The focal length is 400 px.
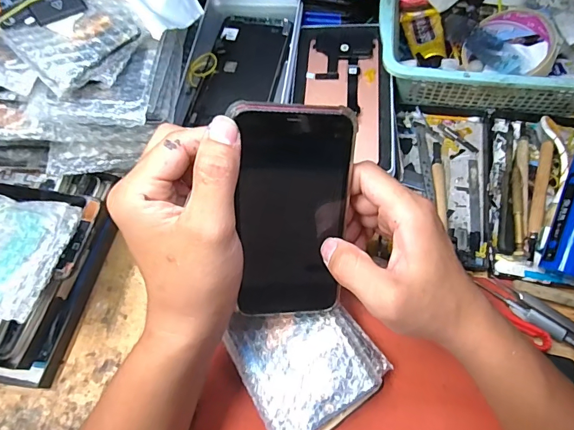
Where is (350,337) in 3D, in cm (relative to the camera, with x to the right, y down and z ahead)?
(5.1, 9.4, 30.2)

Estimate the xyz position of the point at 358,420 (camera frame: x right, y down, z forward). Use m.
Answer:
(0.057, 0.158, 0.303)

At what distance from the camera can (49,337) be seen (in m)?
0.358

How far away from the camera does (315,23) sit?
0.423 metres

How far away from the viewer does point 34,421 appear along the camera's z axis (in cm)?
34.6

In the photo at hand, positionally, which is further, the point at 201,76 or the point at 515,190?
the point at 201,76

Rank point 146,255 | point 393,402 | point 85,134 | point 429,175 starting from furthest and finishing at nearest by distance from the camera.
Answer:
point 429,175, point 85,134, point 393,402, point 146,255

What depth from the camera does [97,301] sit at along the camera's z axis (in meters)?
0.383

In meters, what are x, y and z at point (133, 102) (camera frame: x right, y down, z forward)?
(-0.108, -0.081, 0.307)

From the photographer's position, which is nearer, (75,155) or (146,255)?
(146,255)

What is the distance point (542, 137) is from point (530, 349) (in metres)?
0.233

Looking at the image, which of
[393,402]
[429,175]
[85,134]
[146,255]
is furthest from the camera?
[429,175]

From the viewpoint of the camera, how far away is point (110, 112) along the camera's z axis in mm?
306

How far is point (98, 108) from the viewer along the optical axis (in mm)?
309

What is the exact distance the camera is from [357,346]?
30.0cm

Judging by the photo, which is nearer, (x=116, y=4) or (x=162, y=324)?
(x=162, y=324)

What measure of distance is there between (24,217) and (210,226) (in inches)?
7.67

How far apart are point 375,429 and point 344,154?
0.687ft

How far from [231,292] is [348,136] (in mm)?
117

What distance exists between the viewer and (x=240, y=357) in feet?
1.006

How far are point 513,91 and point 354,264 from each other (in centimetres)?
26.4

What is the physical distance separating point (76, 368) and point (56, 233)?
11.9cm

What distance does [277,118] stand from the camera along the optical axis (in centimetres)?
23.6
